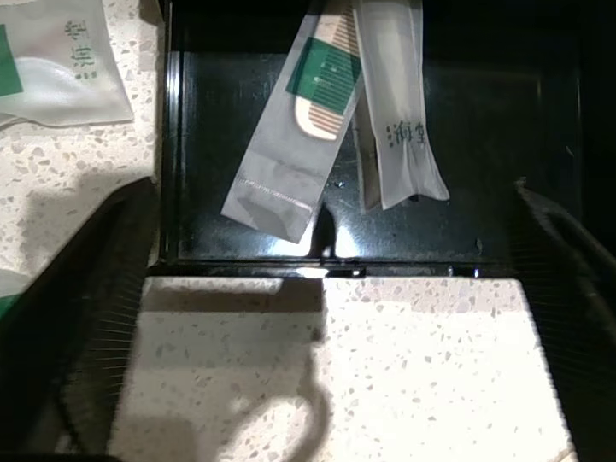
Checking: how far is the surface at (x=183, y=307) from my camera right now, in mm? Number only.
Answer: 262
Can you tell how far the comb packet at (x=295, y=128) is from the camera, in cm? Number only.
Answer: 25.4
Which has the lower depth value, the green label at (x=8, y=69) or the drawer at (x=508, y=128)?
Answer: green label
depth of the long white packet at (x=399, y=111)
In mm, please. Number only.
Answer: 254
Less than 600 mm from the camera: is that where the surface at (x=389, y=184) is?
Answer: yep
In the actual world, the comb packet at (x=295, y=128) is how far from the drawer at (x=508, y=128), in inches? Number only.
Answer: 4.1
